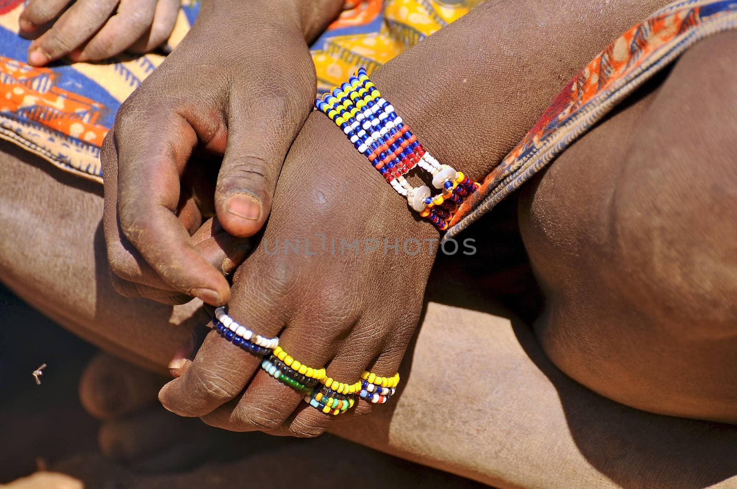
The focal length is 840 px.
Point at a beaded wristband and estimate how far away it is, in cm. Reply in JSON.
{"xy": [394, 149], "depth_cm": 28.2}
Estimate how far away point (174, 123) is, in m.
0.27
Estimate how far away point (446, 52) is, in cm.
29.4
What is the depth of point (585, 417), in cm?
30.4
